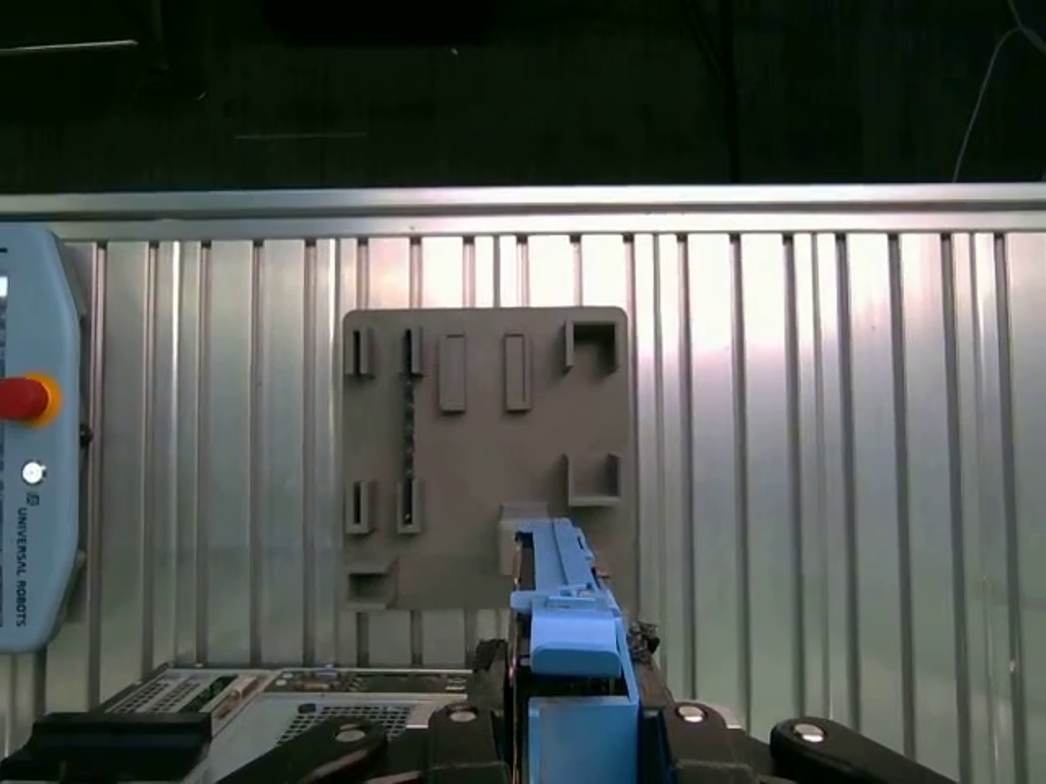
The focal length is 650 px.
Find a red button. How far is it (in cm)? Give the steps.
Pixel: (23, 396)
Endpoints: (24, 378), (24, 420)
Size in the image = 420 - 378 = 42 px
Actual size: about 2.8 cm
Distance = focal length * actual size / size in the image = 650 * 2.8 / 42 = 43.3 cm
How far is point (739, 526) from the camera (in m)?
0.473
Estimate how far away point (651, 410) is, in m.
0.477
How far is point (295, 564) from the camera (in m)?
0.471
